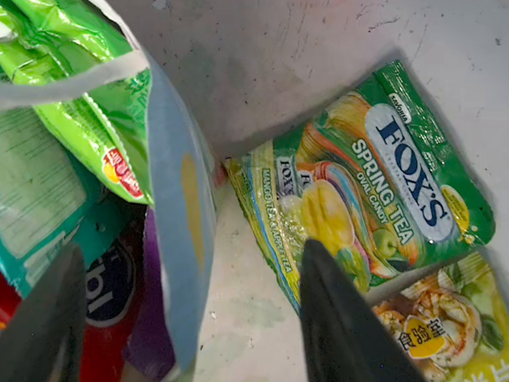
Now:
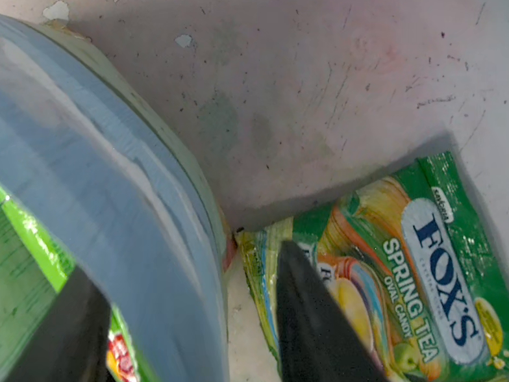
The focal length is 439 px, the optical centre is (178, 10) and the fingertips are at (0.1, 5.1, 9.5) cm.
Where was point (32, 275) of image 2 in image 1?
[44, 159]
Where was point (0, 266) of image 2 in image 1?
[16, 147]
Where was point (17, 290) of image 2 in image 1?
[32, 167]
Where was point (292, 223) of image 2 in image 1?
[272, 143]
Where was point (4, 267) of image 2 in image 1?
[20, 148]
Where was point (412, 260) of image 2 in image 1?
[379, 156]
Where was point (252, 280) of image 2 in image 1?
[242, 199]
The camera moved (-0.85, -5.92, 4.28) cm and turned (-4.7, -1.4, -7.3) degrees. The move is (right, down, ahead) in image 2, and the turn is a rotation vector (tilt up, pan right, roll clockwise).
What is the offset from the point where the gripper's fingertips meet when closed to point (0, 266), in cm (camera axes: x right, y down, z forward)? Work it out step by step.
Same point in image 1: (16, 147)
Lens distortion: small
With the camera's turn undone = (16, 147) rotated by (4.7, 1.4, 7.3) degrees = (18, 87)
Shift in y = 87 - 266 = -179 px
Pixels from centre = 87 - 10 = 77 px
Depth = (focal length · move down - pixels from centre · move ahead) / shift = (439 · (-5.92) - 77 · 4.28) / (-179) = (-2598.88 - 329.56) / (-179) = -2928.44 / (-179) = 16.4 cm
Right of the camera ≈ -6.7 cm
Down from the camera ≈ 8.9 cm
From the fingertips = (right, down, depth) - fingertips = (-6.7, 8.9, 16.4) - (0.1, 5.1, 9.5) = (-6.8, 3.8, 6.9) cm
If I closed now, would that point be between the fingertips? no
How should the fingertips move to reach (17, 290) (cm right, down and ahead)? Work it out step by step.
Same point in image 1: (32, 167)
Lens distortion: small
With the camera's turn undone = (32, 167) rotated by (4.7, 1.4, 7.3) degrees = (31, 108)
Shift in y = 108 - 290 = -182 px
Pixels from centre = 108 - 10 = 98 px
Depth = (focal length · move down - pixels from centre · move ahead) / shift = (439 · (-5.92) - 98 · 4.28) / (-182) = (-2598.88 - 419.44) / (-182) = -3018.32 / (-182) = 16.6 cm
Right of the camera ≈ -6.2 cm
Down from the camera ≈ 9.8 cm
From the fingertips = (right, down, depth) - fingertips = (-6.2, 9.8, 16.6) - (0.1, 5.1, 9.5) = (-6.3, 4.7, 7.1) cm
If I closed now, would that point be between the fingertips? no
